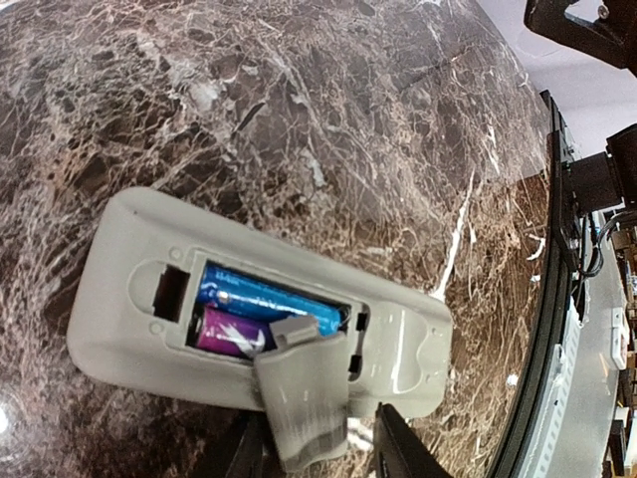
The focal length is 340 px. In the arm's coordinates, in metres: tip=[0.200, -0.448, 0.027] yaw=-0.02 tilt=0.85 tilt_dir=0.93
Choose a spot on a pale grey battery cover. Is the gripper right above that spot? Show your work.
Pale grey battery cover: pixel (302, 375)
Spot straight below the gripper: (318, 421)
Offset right in the picture ~ -0.011 m
Offset up in the picture ~ 0.017 m
Picture right, in the arm's axes = (cos(yaw), sin(yaw)) = (cos(-0.02), sin(-0.02)) = (1.000, -0.020)
Picture up, in the arm's axes = (-sin(yaw), cos(yaw)) = (0.020, 1.000)
Move = offset right * picture right + offset up * picture up = -0.011 * (1.000, -0.020) + 0.017 * (0.020, 1.000) = (-0.011, 0.017) m
Target = tip + move = (0.200, -0.448) + (-0.011, 0.017) = (0.189, -0.431) m
Distance to move = sqrt((-0.011)**2 + 0.017**2) = 0.02025 m
Lined up (within 0.02 m)? 0.02025 >= 0.02, so no
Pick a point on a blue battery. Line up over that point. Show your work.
Blue battery: pixel (229, 291)
Spot straight below the gripper: (318, 421)
Offset right in the picture ~ -0.030 m
Offset up in the picture ~ 0.038 m
Picture right, in the arm's axes = (cos(yaw), sin(yaw)) = (cos(-0.02), sin(-0.02)) = (1.000, -0.020)
Picture up, in the arm's axes = (-sin(yaw), cos(yaw)) = (0.020, 1.000)
Move = offset right * picture right + offset up * picture up = -0.030 * (1.000, -0.020) + 0.038 * (0.020, 1.000) = (-0.029, 0.039) m
Target = tip + move = (0.200, -0.448) + (-0.029, 0.039) = (0.171, -0.409) m
Distance to move = sqrt((-0.029)**2 + 0.039**2) = 0.049 m
Already lined up (within 0.02 m)? 0.049 >= 0.02, so no
